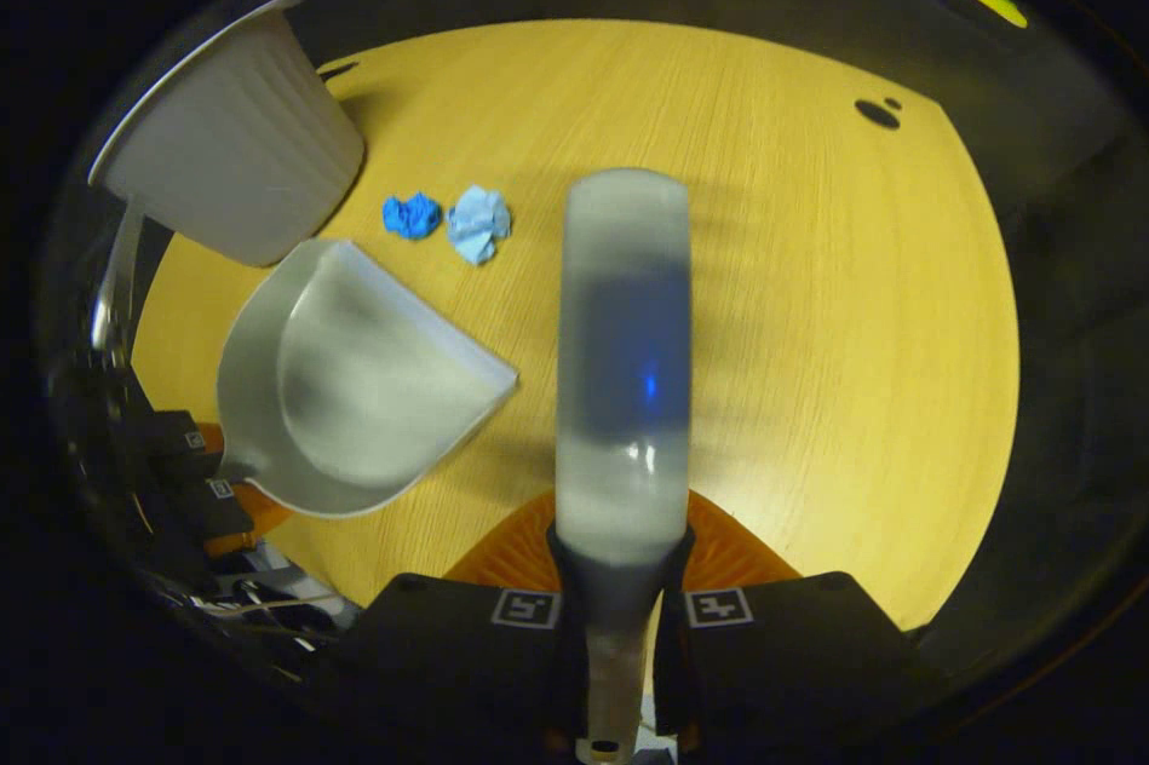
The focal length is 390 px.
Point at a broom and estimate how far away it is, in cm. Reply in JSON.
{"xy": [622, 364], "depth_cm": 9.6}
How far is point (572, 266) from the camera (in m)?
0.10
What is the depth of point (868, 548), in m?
0.17
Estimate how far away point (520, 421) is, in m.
0.21
